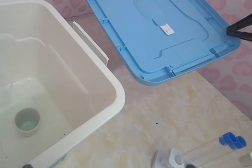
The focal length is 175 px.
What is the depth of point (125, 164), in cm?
35.4
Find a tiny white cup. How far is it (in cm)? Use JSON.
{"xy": [27, 121], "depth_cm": 33.3}
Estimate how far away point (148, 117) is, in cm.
44.6
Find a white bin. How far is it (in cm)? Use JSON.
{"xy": [121, 97], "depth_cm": 22.7}
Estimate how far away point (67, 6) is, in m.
0.58
